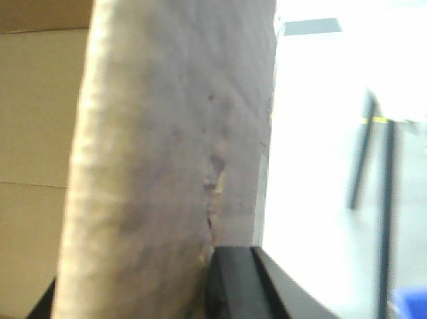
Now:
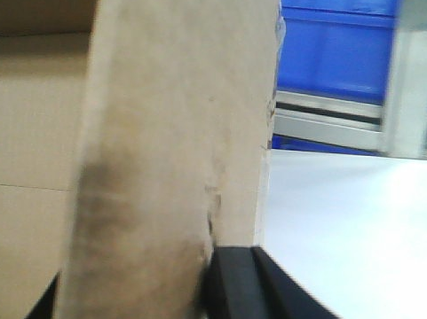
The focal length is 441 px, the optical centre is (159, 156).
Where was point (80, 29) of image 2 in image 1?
[79, 27]
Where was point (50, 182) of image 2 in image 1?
[51, 181]
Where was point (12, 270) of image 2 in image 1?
[14, 268]
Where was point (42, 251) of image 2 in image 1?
[43, 249]
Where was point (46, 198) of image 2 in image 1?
[47, 197]
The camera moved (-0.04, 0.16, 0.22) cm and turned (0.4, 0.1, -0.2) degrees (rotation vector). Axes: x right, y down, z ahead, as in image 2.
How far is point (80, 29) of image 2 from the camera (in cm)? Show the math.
Same point in image 1: (79, 27)
Lens distortion: small
Corrected for the turn = (79, 27) rotated by (-0.4, -0.1, 0.2) degrees = (79, 30)
Parallax in x = 79 - 80 = -1 px, too small to triangulate
Estimated depth: about 35.4 cm
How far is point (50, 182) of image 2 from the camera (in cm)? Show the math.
Same point in image 1: (51, 181)
Lens distortion: small
Corrected for the turn = (51, 181) rotated by (-0.4, -0.1, 0.2) degrees = (50, 184)
Parallax in y = 184 - 182 = 2 px, too small to triangulate
Estimated depth: about 35.9 cm
